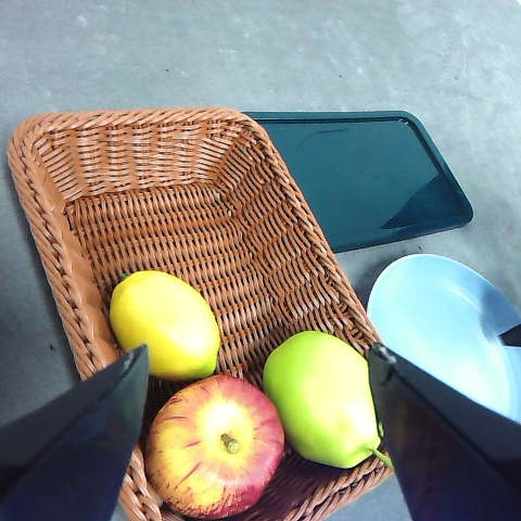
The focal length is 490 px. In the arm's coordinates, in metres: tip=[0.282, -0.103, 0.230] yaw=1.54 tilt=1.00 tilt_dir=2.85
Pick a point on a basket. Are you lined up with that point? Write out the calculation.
Basket: pixel (51, 207)
Where the gripper would land if lowered straight down: (122, 506)
Error right in the picture ~ -0.076 m
Error up in the picture ~ 0.150 m
Picture right, in the arm's axes = (cos(yaw), sin(yaw)) = (cos(1.54), sin(1.54)) = (0.031, 1.000)
Picture up, in the arm's axes = (-sin(yaw), cos(yaw)) = (-1.000, 0.031)
Move = error right * picture right + error up * picture up = -0.076 * (0.031, 1.000) + 0.150 * (-1.000, 0.031) = (-0.152, -0.071) m
New position = tip + move = (0.282, -0.103) + (-0.152, -0.071) = (0.130, -0.174) m
Length of the move = sqrt((-0.152)**2 + (-0.071)**2) = 0.168 m
Lined up (within 0.02 m)? 0.168 >= 0.02, so no
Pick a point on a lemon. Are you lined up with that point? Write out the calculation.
Lemon: pixel (166, 321)
Where the gripper would land if lowered straight down: (122, 506)
Error right in the picture ~ 0.001 m
Error up in the picture ~ 0.090 m
Picture right, in the arm's axes = (cos(yaw), sin(yaw)) = (cos(1.54), sin(1.54)) = (0.031, 1.000)
Picture up, in the arm's axes = (-sin(yaw), cos(yaw)) = (-1.000, 0.031)
Move = error right * picture right + error up * picture up = 0.001 * (0.031, 1.000) + 0.090 * (-1.000, 0.031) = (-0.090, 0.004) m
New position = tip + move = (0.282, -0.103) + (-0.090, 0.004) = (0.192, -0.099) m
Length of the move = sqrt((-0.090)**2 + 0.004**2) = 0.090 m
Lined up (within 0.02 m)? 0.090 >= 0.02, so no
